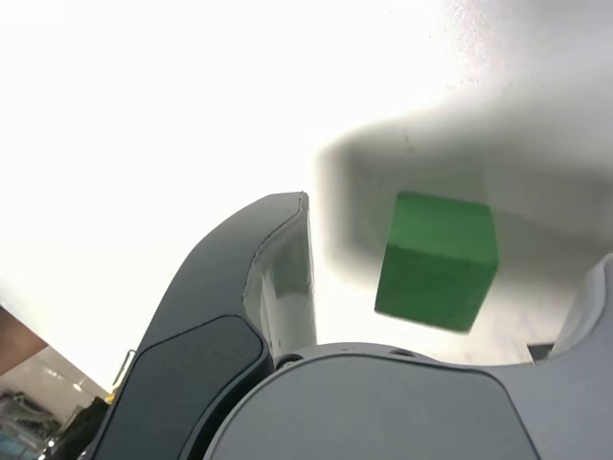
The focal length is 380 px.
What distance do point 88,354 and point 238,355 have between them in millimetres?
416

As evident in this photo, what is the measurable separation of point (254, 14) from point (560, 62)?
109 mm

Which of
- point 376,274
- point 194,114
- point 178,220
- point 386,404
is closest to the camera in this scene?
point 386,404

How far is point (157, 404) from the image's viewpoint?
6.1cm

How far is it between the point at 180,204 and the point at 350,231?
0.100m

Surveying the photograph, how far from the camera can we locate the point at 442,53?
131mm

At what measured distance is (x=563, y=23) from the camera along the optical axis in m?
0.116

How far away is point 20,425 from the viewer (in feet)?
8.924

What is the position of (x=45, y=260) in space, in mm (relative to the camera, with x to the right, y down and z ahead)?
(-213, 25, 306)

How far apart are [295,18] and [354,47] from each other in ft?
0.081

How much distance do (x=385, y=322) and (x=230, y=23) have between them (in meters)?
0.177

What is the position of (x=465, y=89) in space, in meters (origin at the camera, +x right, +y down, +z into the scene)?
(0.059, -0.052, 0.136)

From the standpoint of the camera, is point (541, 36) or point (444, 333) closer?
point (541, 36)

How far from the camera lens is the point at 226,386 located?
63 millimetres

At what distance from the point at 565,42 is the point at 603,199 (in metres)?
0.064

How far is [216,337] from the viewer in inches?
2.79

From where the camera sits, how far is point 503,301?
190 mm

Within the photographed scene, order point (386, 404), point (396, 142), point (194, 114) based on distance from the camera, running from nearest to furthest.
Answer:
point (386, 404) → point (396, 142) → point (194, 114)

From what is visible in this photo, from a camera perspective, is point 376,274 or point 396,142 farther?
point 376,274

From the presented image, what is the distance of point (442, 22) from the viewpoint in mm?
126

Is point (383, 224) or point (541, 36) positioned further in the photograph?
point (383, 224)

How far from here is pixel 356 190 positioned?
176 mm

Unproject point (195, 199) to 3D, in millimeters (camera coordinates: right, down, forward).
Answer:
(-61, -17, 212)
